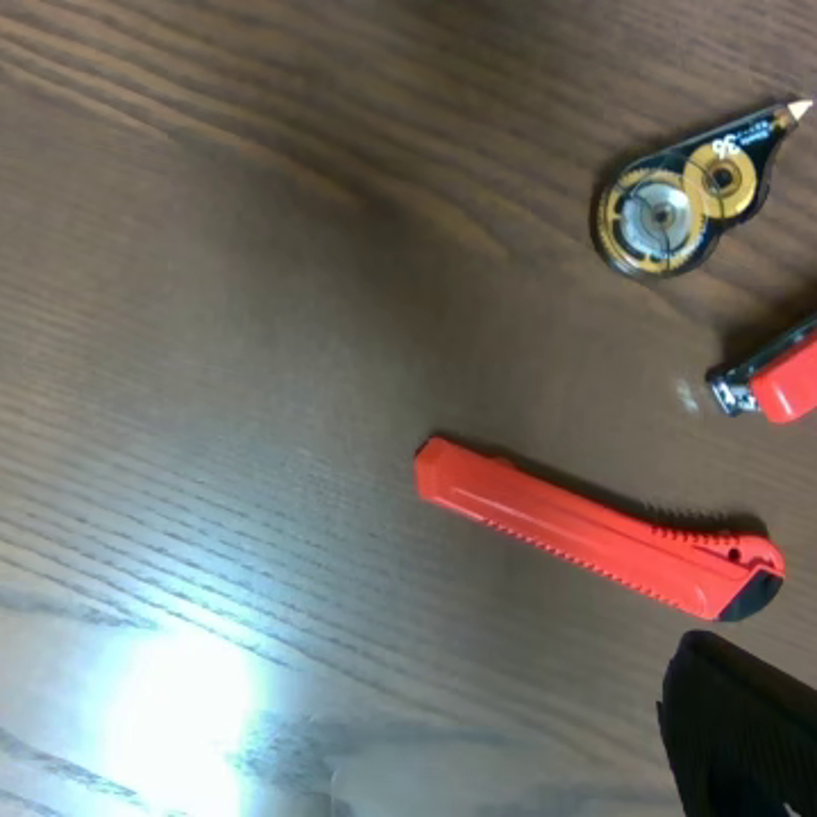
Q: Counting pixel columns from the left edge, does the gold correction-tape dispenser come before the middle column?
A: No
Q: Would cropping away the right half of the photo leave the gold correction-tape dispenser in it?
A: No
